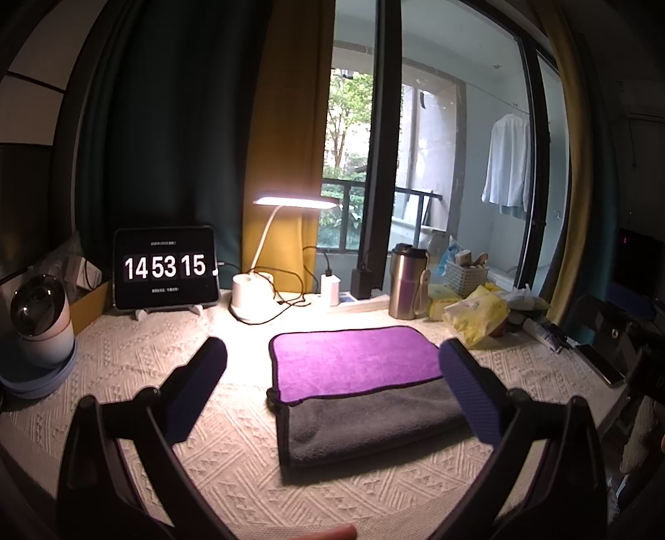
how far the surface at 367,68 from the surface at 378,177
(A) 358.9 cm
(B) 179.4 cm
(B) 179.4 cm

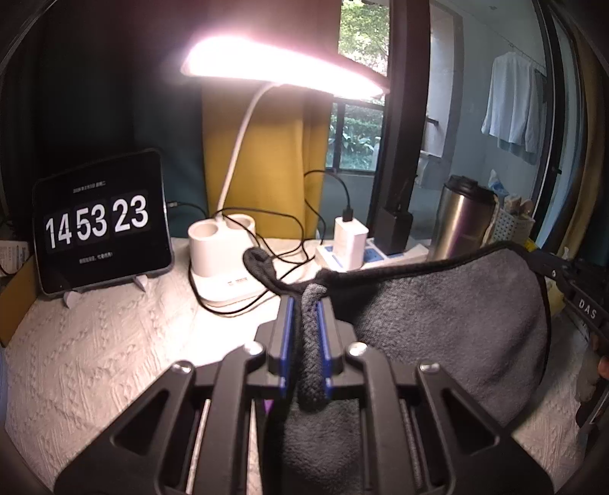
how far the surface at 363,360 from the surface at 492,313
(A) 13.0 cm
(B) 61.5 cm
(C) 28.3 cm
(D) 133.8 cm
(A) 13.0 cm

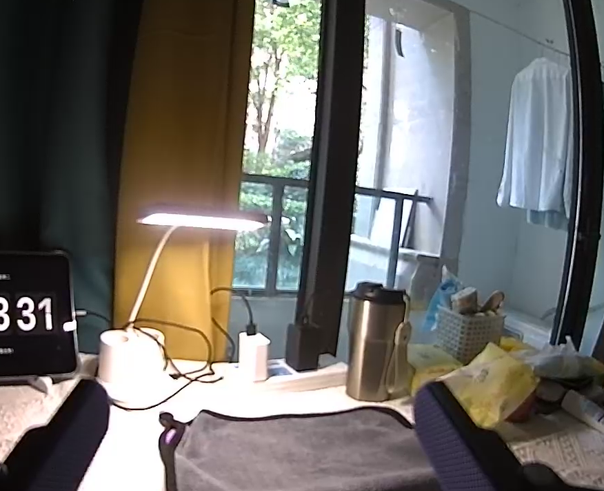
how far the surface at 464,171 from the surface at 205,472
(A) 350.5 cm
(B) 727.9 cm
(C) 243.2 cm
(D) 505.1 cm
(C) 243.2 cm

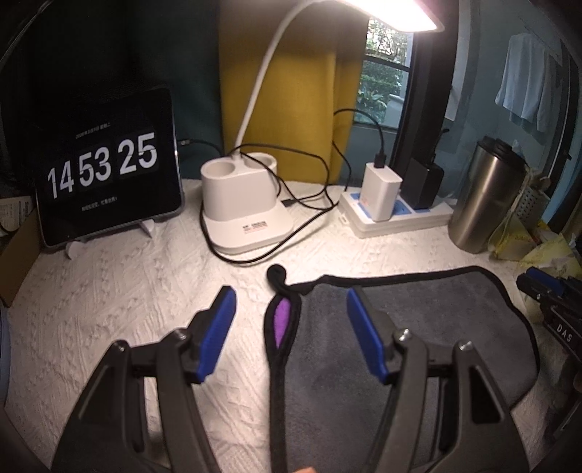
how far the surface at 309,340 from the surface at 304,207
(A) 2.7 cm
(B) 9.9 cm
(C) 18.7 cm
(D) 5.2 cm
(C) 18.7 cm

